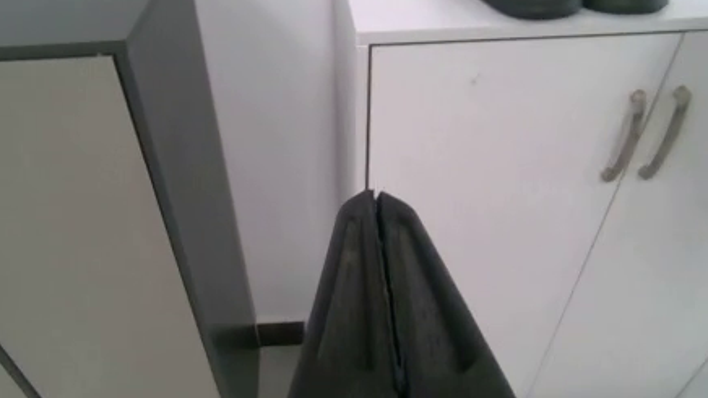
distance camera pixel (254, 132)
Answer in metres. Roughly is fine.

0.70m

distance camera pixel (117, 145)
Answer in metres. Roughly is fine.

0.40m

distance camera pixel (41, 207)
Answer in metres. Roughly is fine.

0.43m

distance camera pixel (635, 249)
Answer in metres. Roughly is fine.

0.53m

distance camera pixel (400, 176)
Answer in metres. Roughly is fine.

0.44m

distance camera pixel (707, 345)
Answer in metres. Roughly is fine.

0.66m

